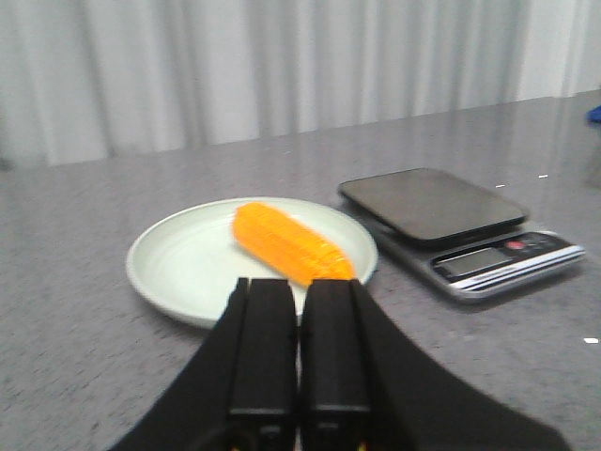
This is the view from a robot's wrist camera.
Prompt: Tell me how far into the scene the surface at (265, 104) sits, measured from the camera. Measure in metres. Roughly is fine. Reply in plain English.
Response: The surface at (265, 104) is at a depth of 0.77 metres.

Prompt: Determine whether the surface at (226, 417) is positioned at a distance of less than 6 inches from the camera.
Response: yes

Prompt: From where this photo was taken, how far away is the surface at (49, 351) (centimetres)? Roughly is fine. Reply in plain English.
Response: In this image, the depth of the surface at (49, 351) is roughly 30 centimetres.

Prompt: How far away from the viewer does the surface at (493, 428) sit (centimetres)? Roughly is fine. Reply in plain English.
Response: The surface at (493, 428) is at a depth of 6 centimetres.

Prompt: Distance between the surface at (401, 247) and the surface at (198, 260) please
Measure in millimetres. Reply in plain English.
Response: The estimated distance from the surface at (198, 260) to the surface at (401, 247) is 175 millimetres.

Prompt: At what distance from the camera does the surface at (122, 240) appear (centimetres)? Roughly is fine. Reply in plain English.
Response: The camera is separated from the surface at (122, 240) by 45 centimetres.

